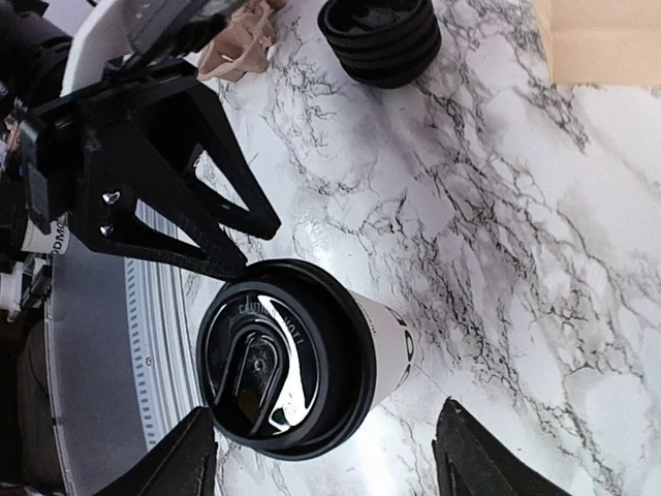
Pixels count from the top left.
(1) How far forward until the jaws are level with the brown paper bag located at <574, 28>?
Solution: 12.7 cm
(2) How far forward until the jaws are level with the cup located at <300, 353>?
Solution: 3.3 cm
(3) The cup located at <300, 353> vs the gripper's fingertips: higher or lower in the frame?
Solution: Higher
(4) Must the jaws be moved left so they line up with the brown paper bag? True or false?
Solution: False
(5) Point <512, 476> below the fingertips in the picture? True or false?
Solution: True
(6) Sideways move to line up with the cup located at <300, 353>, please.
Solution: Left 0.9 cm
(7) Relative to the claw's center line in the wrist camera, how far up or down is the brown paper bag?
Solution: Up 13.9 cm
